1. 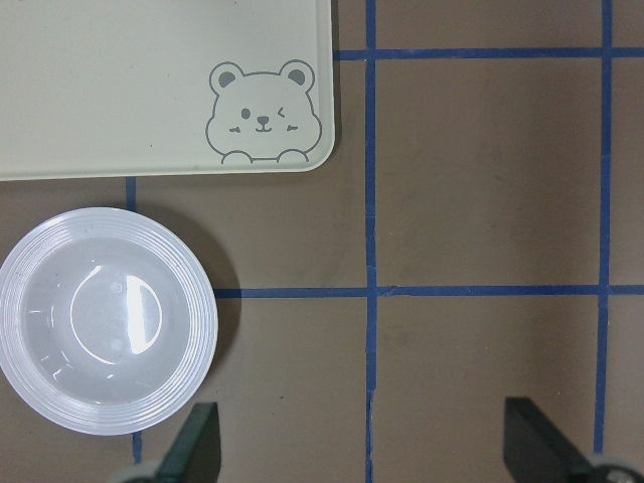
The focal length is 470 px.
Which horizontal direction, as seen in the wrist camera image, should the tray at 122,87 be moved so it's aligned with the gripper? Right
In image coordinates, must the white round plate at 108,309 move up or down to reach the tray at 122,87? Up
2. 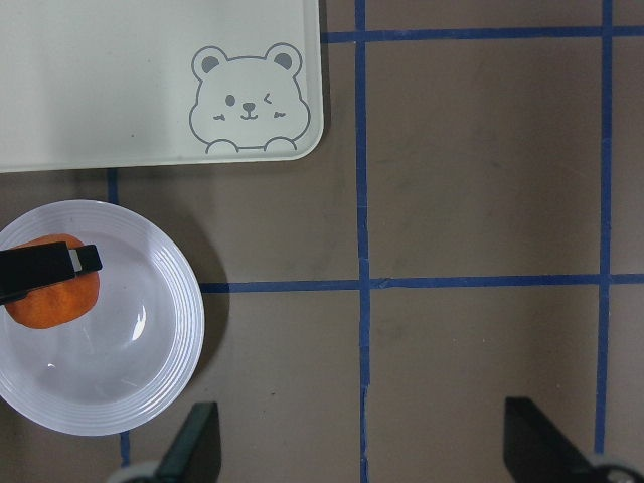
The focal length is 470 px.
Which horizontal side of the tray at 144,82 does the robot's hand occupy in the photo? Right
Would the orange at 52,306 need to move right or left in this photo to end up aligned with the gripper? Right
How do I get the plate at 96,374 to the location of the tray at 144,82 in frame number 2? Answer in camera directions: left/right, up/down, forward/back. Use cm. Right: 5.3 cm, up: 28.5 cm and back: 1.4 cm
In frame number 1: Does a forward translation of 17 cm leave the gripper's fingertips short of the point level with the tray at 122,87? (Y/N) Y
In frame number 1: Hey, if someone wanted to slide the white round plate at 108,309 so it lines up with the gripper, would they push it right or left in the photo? Right
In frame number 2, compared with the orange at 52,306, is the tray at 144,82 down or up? Up
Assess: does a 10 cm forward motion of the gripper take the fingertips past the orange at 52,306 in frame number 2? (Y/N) N
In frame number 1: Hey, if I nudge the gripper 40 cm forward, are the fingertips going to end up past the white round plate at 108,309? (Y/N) Y
